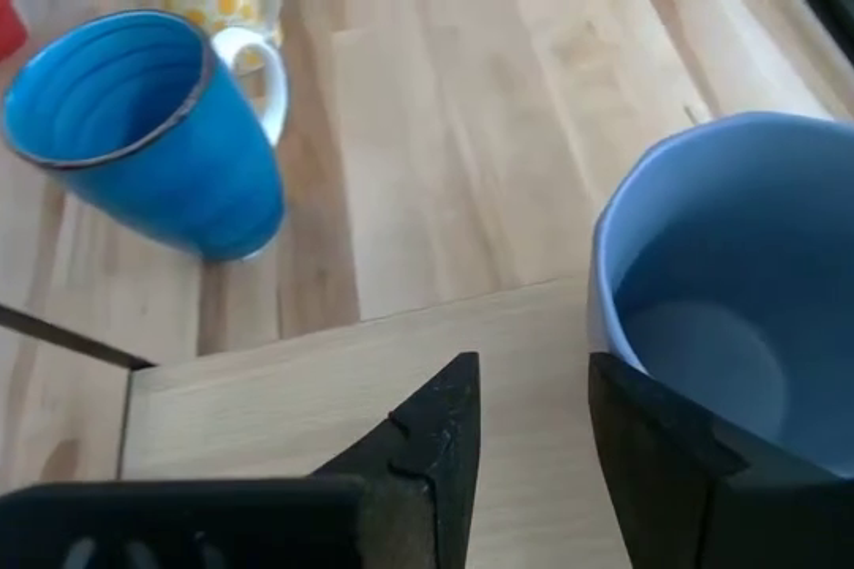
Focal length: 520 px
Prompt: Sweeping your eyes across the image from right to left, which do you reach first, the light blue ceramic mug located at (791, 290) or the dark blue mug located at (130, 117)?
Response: The light blue ceramic mug.

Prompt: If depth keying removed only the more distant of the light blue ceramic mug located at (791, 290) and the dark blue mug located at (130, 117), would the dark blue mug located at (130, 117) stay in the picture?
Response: No.

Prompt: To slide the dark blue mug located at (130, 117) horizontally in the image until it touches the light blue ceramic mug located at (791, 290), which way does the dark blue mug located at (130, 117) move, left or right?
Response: Right.

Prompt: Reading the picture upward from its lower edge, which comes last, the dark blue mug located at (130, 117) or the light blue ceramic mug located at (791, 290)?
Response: The dark blue mug.

